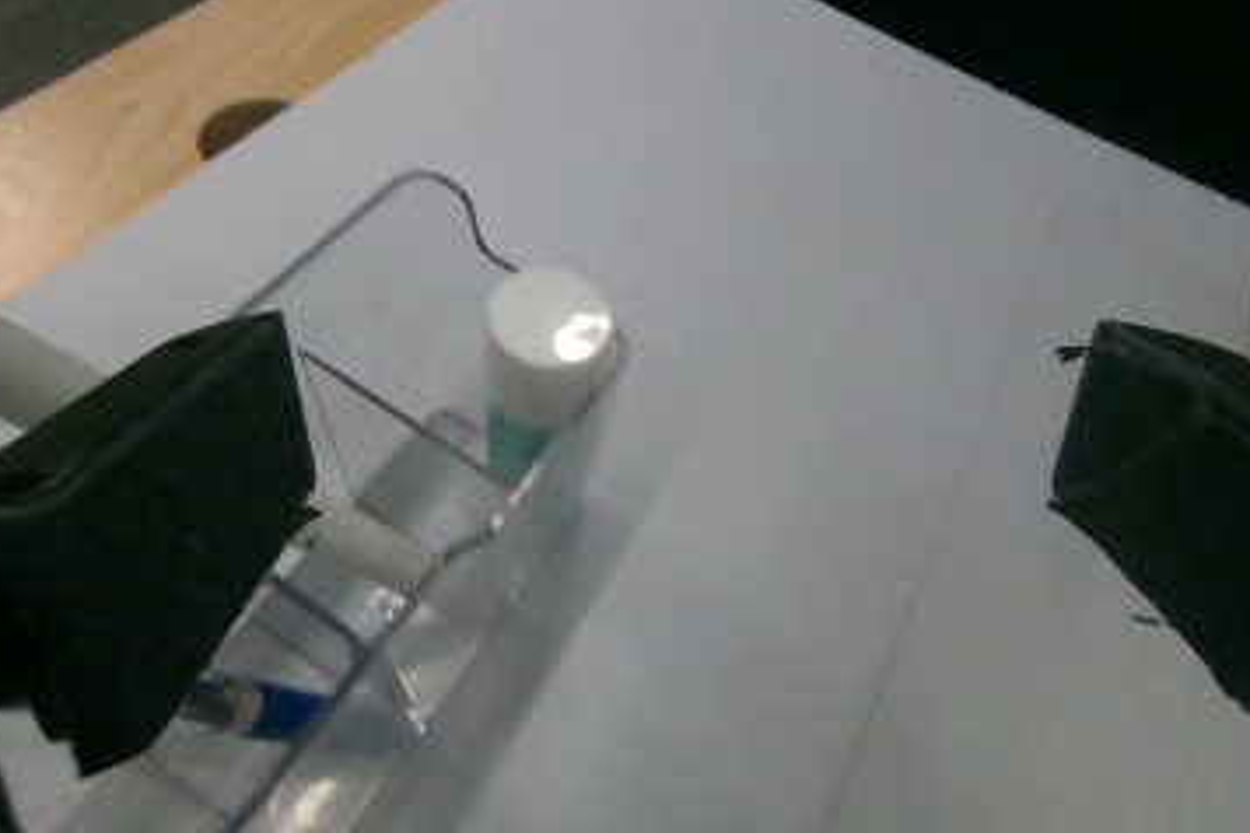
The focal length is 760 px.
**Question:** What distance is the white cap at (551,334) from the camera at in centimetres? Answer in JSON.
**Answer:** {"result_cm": 15.6}

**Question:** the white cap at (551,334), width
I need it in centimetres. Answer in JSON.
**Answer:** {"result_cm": 2.4}

